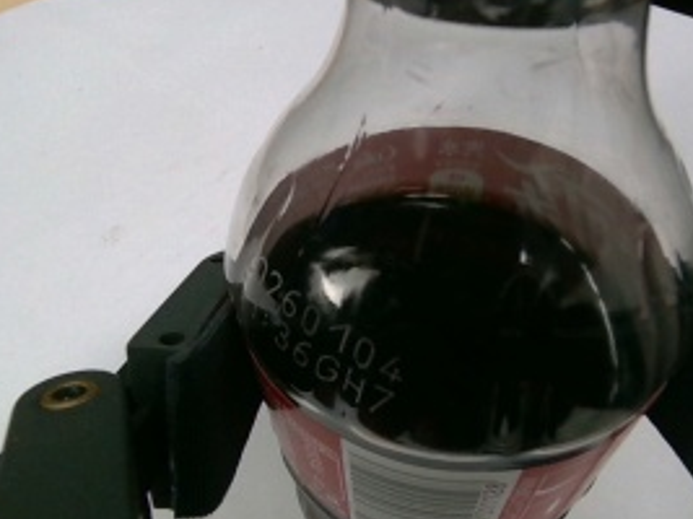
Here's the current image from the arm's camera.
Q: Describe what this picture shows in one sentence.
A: A clear bottle of dark liquid with a red label and printed code is seen up close between black gripper parts, against a white surface.
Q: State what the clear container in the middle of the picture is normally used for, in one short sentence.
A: It is used for holding and pouring a drink.
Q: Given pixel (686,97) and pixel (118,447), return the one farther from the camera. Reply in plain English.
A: Measured from the camera, the farther of pixel (686,97) and pixel (118,447) is pixel (686,97).
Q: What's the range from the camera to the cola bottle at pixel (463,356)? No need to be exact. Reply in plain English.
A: The cola bottle at pixel (463,356) has a depth from the camera of 7 centimetres.
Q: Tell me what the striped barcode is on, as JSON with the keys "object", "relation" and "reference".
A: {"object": "barcode", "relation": "on", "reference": "bottle label"}
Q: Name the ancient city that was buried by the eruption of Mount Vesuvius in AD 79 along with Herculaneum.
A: Pompeii
